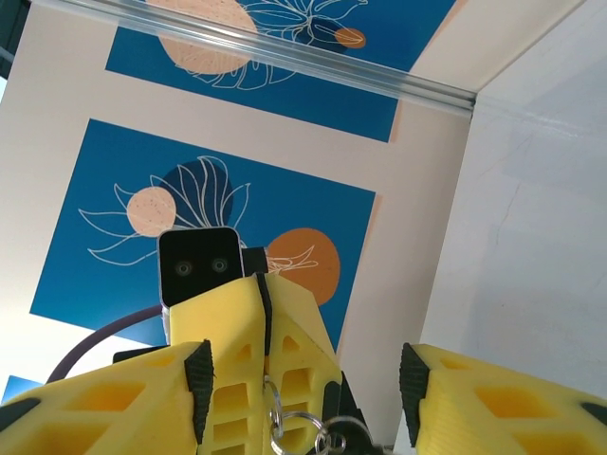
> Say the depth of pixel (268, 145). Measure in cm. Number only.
77.5
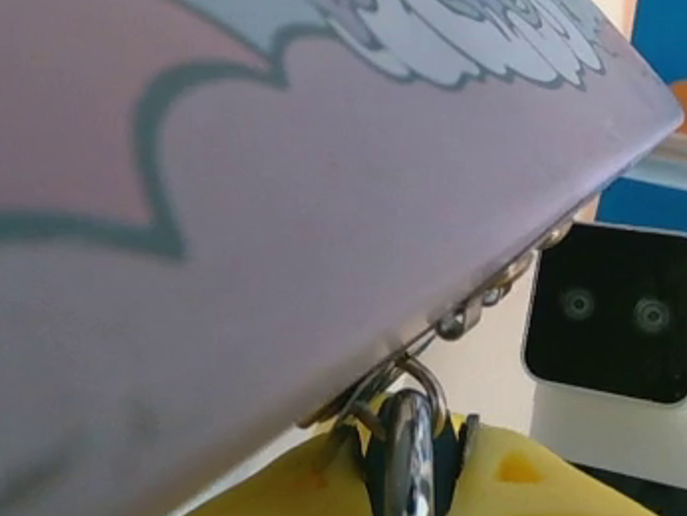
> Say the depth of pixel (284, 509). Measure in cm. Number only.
7.7
